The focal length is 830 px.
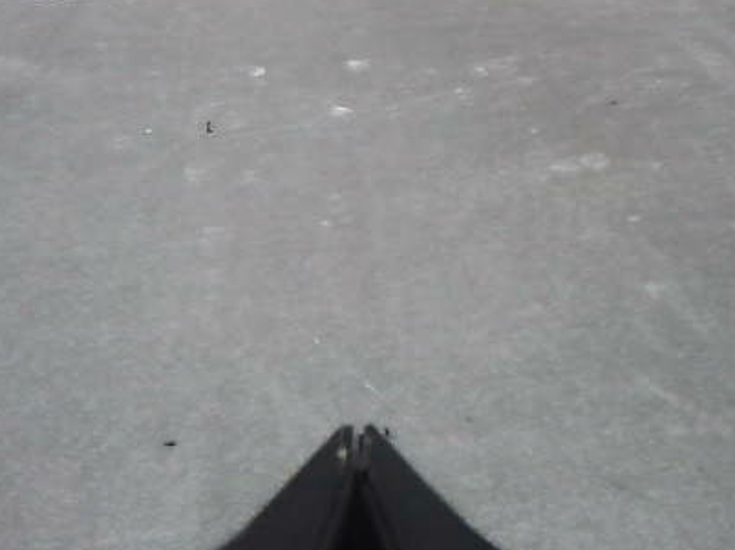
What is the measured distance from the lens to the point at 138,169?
424 millimetres

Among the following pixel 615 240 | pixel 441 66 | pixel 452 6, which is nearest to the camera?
pixel 615 240

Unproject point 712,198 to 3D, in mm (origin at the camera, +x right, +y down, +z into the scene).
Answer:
(160, -36, 389)

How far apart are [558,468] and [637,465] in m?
0.025

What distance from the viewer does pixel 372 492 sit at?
10.5 centimetres

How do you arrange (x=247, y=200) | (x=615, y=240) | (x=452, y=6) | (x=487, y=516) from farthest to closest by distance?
(x=452, y=6), (x=247, y=200), (x=615, y=240), (x=487, y=516)

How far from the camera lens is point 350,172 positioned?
0.416 m

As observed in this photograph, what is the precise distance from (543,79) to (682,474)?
303 millimetres

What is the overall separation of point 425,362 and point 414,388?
14 mm

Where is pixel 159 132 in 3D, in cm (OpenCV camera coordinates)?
(-11.4, -7.8, 45.6)

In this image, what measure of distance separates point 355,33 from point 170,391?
354 millimetres

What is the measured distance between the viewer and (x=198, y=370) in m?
0.301

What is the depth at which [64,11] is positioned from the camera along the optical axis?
62.6 cm

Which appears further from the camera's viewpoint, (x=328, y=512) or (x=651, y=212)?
(x=651, y=212)

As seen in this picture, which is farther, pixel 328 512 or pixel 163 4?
pixel 163 4

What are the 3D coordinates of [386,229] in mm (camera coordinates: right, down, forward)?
(9, -21, 373)

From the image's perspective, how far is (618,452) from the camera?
26.6 centimetres

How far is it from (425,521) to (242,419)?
7.53 inches

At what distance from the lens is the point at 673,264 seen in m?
0.348

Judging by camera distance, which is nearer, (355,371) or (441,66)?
(355,371)

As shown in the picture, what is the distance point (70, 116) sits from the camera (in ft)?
1.557

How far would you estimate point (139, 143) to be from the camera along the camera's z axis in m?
0.447

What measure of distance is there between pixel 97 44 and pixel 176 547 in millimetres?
425
